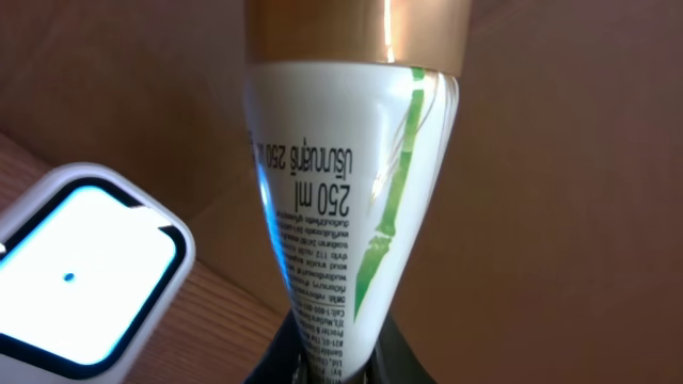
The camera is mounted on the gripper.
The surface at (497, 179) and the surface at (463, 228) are 6 cm apart.
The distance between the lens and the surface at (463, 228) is 30 cm.
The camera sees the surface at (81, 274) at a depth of 17 cm.
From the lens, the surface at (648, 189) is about 26 cm away.
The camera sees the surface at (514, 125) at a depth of 23 cm.
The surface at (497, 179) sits 26 cm from the camera.
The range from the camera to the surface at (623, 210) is 28 cm.
